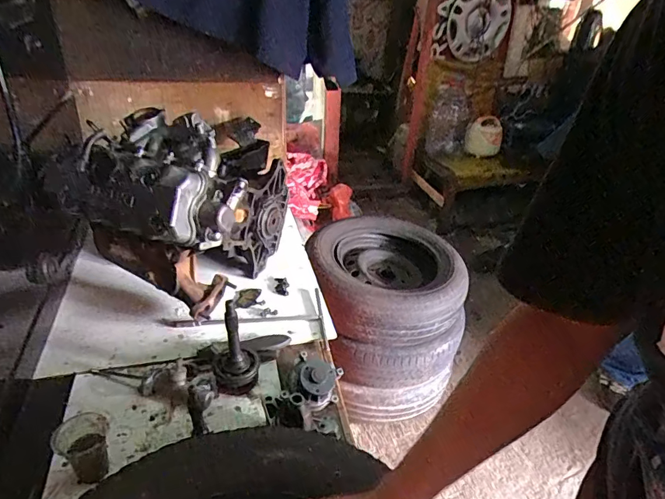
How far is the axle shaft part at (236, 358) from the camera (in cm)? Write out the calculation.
Endpoints: (233, 301), (218, 389)
Actual size ≈ 15.3 cm
Size in pixels = sqrt((233 - 218)^2 + (389 - 301)^2) = 89 px
Focal length ≈ 450 px
Distance from the camera = focal length * actual size / size in pixels = 450 * 15.3 / 89 = 77.4 cm
